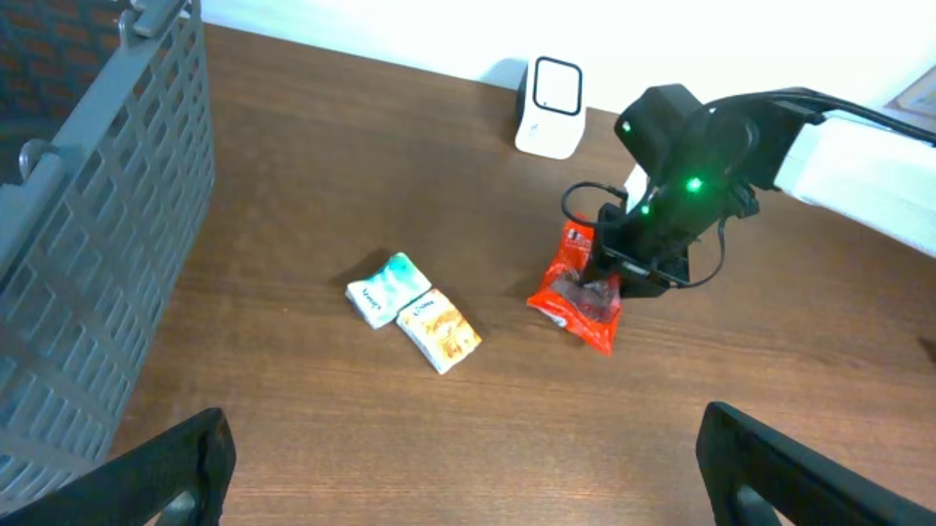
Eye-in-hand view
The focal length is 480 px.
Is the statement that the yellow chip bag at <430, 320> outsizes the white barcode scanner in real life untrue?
yes

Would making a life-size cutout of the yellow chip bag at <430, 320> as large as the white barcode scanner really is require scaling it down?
no

